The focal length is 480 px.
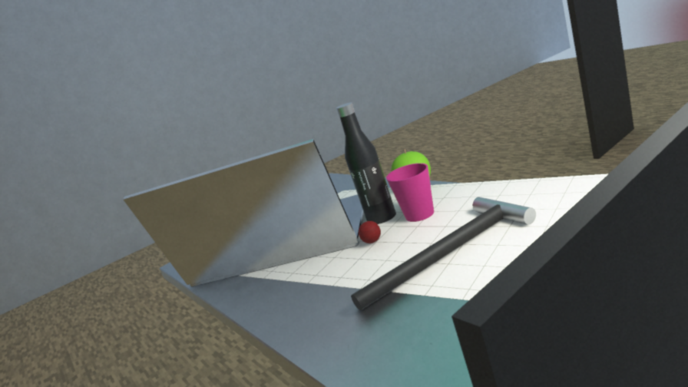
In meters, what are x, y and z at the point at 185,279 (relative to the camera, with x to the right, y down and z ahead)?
(-0.304, 0.164, 0.923)

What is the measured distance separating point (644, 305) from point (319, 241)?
55.6 cm

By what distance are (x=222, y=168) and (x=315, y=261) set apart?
23.3 cm

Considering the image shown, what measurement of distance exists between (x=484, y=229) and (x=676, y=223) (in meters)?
0.35

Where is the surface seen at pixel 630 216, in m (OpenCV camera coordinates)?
(0.208, 0.016, 0.351)

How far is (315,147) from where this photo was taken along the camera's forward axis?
748 mm

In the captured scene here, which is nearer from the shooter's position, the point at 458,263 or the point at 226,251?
the point at 458,263

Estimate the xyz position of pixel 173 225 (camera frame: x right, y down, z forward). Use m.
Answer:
(-0.300, 0.056, 0.848)

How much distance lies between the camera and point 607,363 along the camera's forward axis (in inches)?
13.68

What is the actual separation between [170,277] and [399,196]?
537mm

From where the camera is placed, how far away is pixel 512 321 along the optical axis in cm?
27.4

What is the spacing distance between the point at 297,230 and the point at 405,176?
22.9 cm

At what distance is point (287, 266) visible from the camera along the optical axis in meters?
0.88

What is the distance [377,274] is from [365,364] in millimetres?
198

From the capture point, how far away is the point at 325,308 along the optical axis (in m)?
0.71

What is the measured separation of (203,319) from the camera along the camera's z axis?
94.16 inches

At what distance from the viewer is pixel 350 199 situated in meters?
1.06

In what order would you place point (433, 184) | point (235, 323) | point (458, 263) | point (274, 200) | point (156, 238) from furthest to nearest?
point (433, 184), point (156, 238), point (274, 200), point (235, 323), point (458, 263)

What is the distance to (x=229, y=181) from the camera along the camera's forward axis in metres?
0.79

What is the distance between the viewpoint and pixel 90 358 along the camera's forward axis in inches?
94.91

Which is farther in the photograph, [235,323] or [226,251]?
[226,251]

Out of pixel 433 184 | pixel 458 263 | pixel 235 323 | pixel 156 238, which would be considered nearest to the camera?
pixel 458 263

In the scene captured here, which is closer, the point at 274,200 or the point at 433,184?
the point at 274,200
